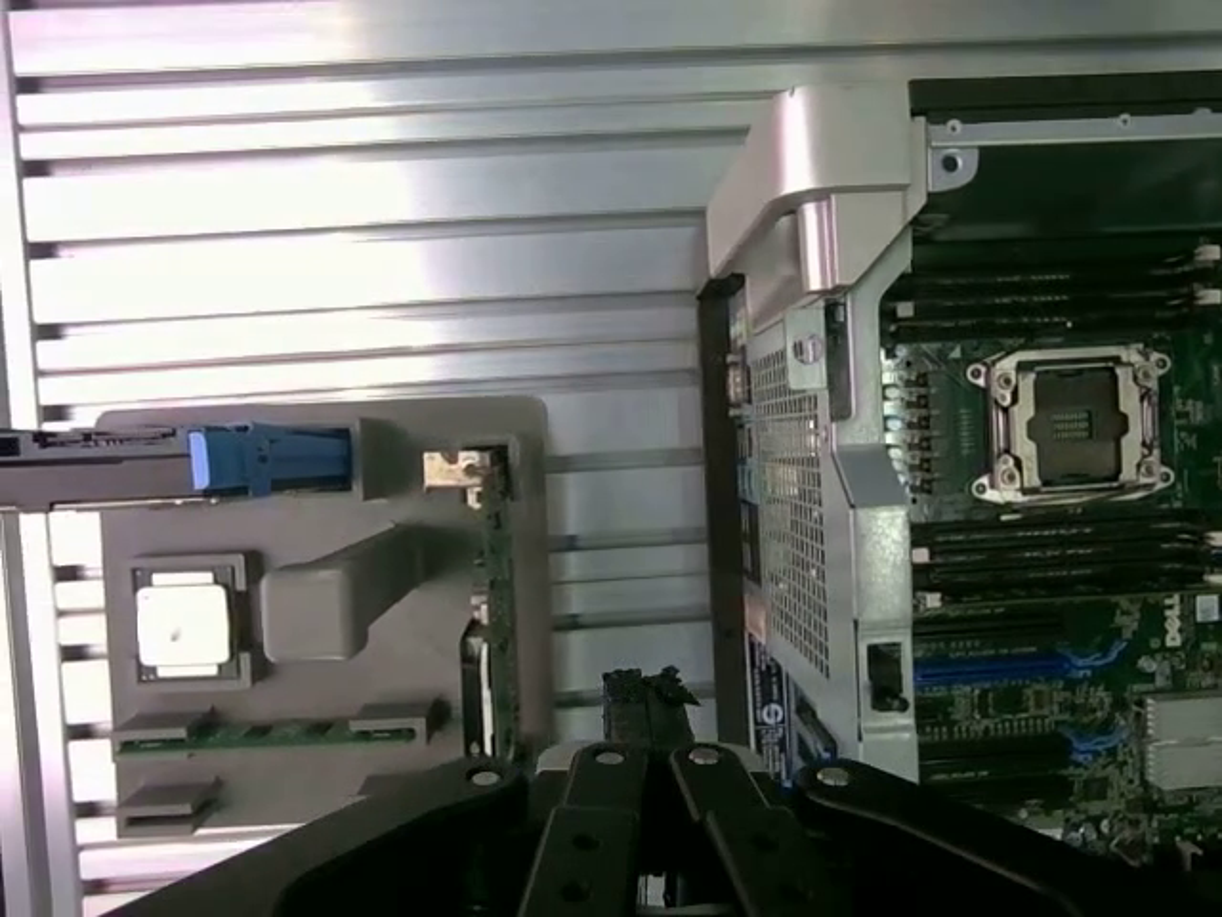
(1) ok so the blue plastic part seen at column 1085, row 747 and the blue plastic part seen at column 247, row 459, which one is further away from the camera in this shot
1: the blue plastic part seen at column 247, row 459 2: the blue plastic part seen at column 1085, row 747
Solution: 2
